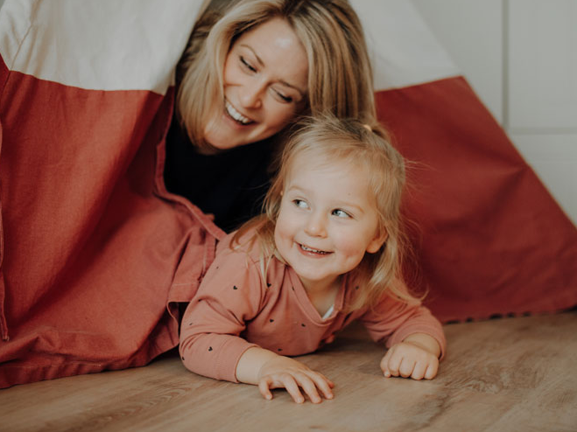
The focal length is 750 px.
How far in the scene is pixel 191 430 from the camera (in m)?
0.83

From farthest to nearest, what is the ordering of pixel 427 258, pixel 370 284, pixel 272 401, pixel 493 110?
pixel 493 110 > pixel 427 258 > pixel 370 284 > pixel 272 401

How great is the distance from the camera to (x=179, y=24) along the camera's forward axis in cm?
121

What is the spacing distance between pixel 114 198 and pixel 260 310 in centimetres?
30

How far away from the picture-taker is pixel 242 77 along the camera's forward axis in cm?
123

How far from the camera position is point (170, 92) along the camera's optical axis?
4.05 ft

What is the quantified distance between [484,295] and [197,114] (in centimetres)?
64

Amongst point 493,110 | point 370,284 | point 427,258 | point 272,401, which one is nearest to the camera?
point 272,401

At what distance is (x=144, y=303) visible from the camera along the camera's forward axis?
1.11m

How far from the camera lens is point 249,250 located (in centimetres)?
107

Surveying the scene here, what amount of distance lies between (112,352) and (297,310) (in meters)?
0.26

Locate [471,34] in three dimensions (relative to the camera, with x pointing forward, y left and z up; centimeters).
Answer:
(201, -49, 49)

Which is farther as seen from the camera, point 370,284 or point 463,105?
point 463,105

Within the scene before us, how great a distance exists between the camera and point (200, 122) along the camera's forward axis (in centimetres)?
127

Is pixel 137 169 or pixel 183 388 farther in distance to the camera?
pixel 137 169

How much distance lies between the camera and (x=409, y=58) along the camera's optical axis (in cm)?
147

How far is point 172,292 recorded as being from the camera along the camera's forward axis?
110 cm

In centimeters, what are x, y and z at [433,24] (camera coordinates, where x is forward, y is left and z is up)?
(207, -40, 53)

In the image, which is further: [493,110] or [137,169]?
[493,110]

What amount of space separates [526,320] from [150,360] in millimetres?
720

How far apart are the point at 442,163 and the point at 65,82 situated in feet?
2.29

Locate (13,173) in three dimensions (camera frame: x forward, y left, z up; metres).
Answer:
(1.03, 0.36, 0.06)

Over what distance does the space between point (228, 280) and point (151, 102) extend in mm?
316
